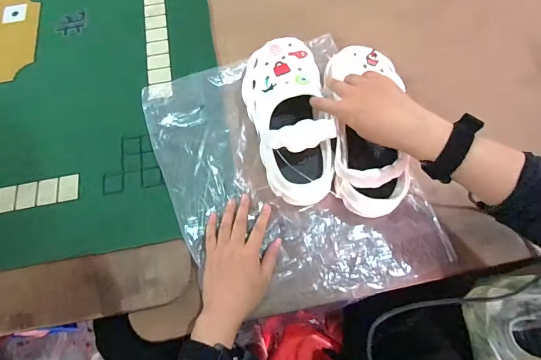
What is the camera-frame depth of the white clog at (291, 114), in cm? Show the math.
Opposite edges: (268, 41), (318, 203)
Physical size across the line of sight ~ 24.8 cm
Size in the image = sqrt((318 - 268)**2 + (203 - 41)**2) = 170 px
Focal length ~ 360 px
Depth = focal length * physical size / size in the image = 360 * 24.8 / 170 = 52.5 cm
